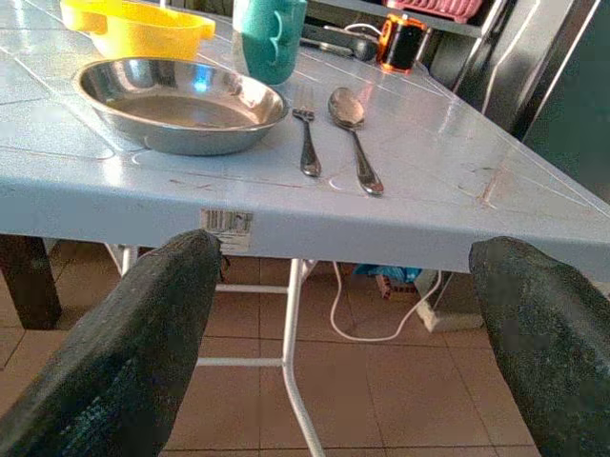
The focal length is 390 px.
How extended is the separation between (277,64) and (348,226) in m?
0.261

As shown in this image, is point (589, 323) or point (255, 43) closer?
point (589, 323)

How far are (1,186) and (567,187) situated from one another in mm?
503

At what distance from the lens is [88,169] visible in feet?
0.809

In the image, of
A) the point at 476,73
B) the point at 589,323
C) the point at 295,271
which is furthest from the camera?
the point at 476,73

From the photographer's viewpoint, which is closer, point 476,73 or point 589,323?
point 589,323

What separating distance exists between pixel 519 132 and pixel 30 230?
95.0cm

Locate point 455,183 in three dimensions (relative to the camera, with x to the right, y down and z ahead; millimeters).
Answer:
(136, -37, 354)

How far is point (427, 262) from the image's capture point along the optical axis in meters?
0.299

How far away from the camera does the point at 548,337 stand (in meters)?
0.070

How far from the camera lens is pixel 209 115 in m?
0.344

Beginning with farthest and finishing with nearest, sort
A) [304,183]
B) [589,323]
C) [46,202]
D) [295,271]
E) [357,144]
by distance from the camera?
[295,271] → [357,144] → [304,183] → [46,202] → [589,323]

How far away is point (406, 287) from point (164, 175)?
1.141 meters

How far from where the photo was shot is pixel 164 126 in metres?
0.254

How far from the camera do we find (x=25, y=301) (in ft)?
2.921

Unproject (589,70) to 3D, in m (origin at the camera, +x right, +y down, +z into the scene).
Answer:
(0.590, -0.319, 0.811)

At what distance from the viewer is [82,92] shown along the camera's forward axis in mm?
270

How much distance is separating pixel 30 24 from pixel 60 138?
0.349 m

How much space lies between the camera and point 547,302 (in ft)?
0.235

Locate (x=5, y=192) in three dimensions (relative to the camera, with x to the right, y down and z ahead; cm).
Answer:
(-17.5, -1.8, 22.3)

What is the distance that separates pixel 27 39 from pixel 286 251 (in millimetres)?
417

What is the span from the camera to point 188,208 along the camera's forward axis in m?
0.246

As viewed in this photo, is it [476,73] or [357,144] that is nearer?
[357,144]
